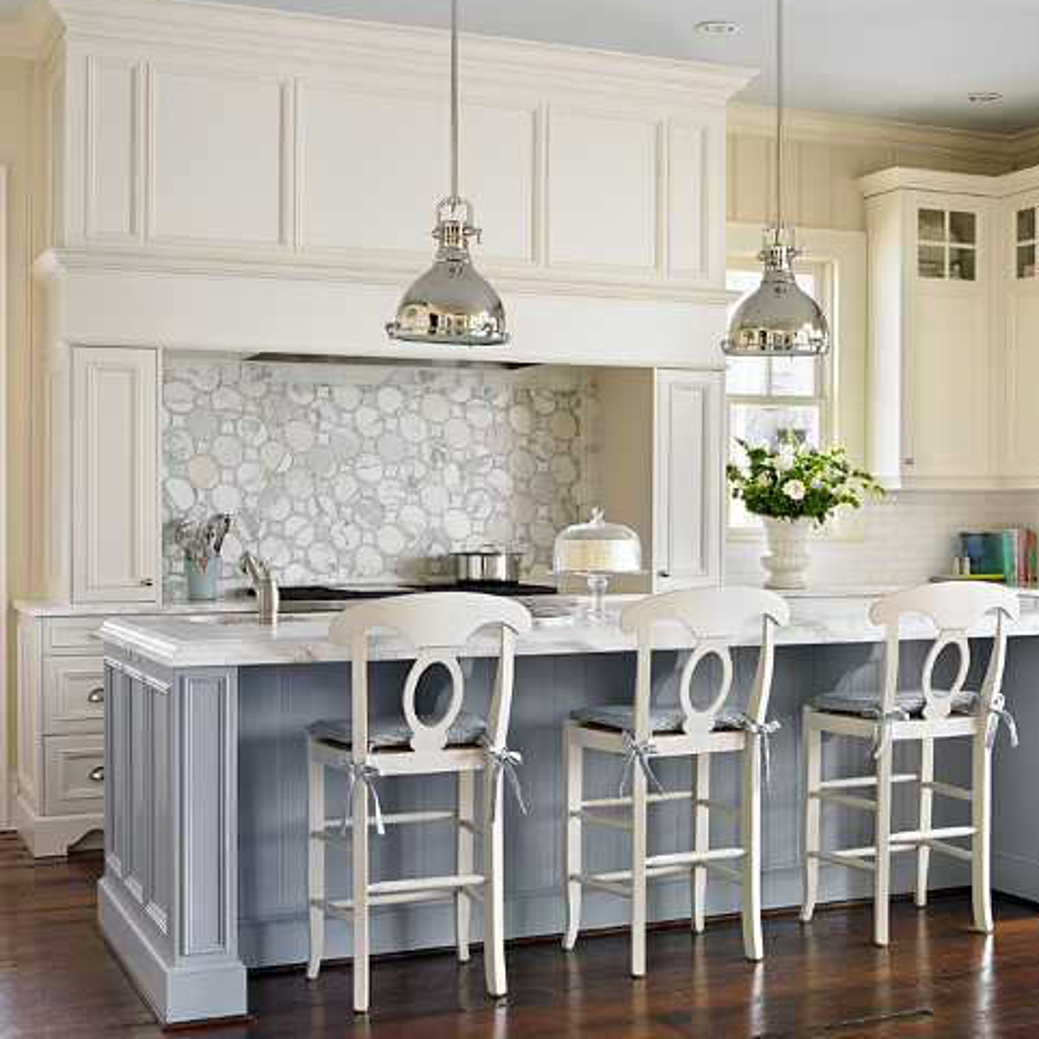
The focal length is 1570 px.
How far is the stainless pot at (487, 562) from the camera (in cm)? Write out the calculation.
Edges: (454, 564), (521, 564)
Actual span ~ 28.6 cm
Apparent span = 521 - 454 = 67 px
Depth = focal length * actual span / apparent span = 1570 * 28.6 / 67 = 670.2 cm
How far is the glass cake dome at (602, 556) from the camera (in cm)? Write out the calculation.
Edges: (603, 512), (551, 572)
Actual span ~ 23.1 cm
Apparent span = sqrt((603 - 551)**2 + (572 - 512)**2) = 79 px
Depth = focal length * actual span / apparent span = 1570 * 23.1 / 79 = 459.1 cm
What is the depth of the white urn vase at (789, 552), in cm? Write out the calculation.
Edges: (786, 517), (786, 589)
Actual span ~ 32.8 cm
Apparent span = 589 - 517 = 72 px
Depth = focal length * actual span / apparent span = 1570 * 32.8 / 72 = 715.2 cm
